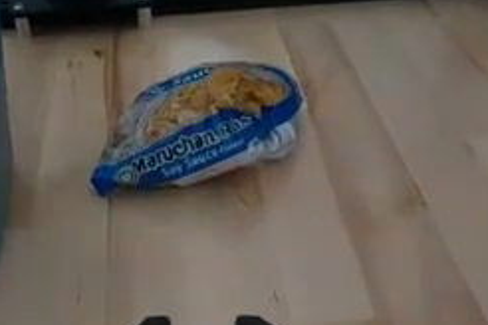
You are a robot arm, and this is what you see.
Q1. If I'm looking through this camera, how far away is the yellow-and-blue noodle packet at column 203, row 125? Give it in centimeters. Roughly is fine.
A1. 37 centimeters.

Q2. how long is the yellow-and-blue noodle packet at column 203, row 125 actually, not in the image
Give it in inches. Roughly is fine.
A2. Roughly 5 inches at its longest.

